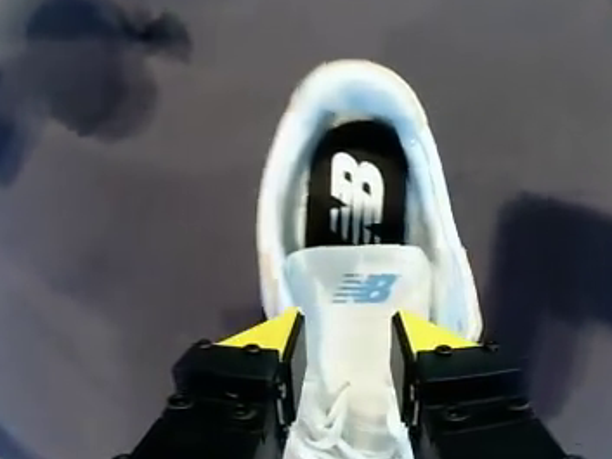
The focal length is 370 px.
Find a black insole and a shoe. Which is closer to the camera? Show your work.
Black insole: pixel (358, 163), depth ≈ 16.5 cm
Shoe: pixel (323, 262), depth ≈ 14.0 cm
Comparison: 14.0 < 16.5
Closer to the camera: shoe
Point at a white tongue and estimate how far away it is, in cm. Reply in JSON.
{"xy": [347, 288], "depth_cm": 13.7}
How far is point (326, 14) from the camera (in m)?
0.27
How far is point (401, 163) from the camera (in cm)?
16.6
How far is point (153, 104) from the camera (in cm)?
25.2
